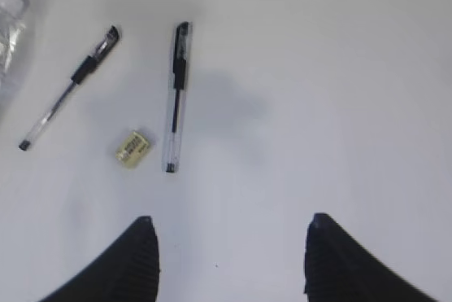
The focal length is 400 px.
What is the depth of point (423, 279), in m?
0.377
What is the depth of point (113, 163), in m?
0.395
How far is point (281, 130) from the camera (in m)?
0.397
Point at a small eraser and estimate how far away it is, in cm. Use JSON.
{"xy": [132, 147], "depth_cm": 38.5}
